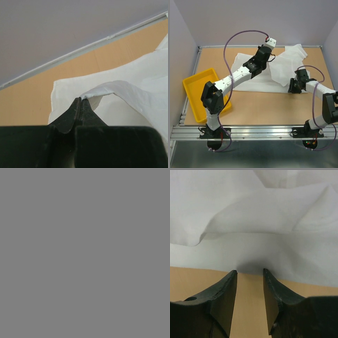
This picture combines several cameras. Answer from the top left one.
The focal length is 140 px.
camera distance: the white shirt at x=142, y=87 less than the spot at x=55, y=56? Yep.
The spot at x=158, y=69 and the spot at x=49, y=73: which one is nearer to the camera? spot at x=158, y=69
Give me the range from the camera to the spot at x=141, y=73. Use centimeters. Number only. 39.5
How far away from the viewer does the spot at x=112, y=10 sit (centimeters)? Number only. 42.4
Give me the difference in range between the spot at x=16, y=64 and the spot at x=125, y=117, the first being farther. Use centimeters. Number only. 19.8
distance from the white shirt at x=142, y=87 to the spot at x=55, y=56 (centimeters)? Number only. 35.8
